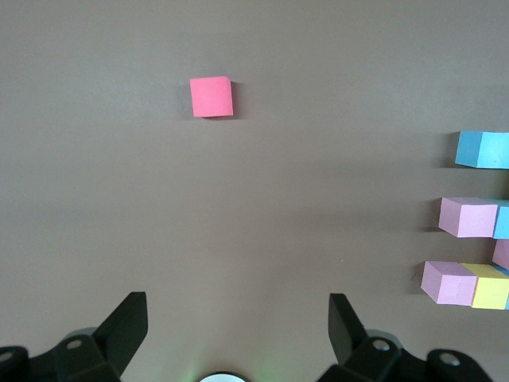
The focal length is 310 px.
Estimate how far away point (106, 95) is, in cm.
55.5
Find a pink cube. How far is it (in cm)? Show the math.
Position in the image: (465, 216)
Opposite edges: (468, 197), (468, 236)
Size in the image = 236 - 197 = 39 px
True size ~ 7.2 cm
Depth = focal length * true size / size in the image = 310 * 7.2 / 39 = 57.2 cm
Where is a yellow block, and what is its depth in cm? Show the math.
Position in the image: (491, 288)
Opposite edges: (483, 308), (485, 265)
Size in the image = sqrt((485 - 483)**2 + (308 - 265)**2) = 43 px
True size ~ 8.3 cm
Depth = focal length * true size / size in the image = 310 * 8.3 / 43 = 59.8 cm
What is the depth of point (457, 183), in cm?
57.8
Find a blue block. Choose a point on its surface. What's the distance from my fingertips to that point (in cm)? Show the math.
Where the fingertips would meet: at (237, 310), depth ~ 16.4 cm
Blue block: at (481, 149), depth ~ 50.4 cm
Ahead = object depth - fingertip depth = 50.4 - 16.4 = 34.0 cm
Right of the fingertips ~ 38.1 cm
Down from the fingertips ~ -13.7 cm
Total distance = sqrt(ahead**2 + right**2 + down**2) = sqrt(34.0**2 + 38.1**2 + (-13.7)**2) = 52.9 cm
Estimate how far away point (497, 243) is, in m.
0.599
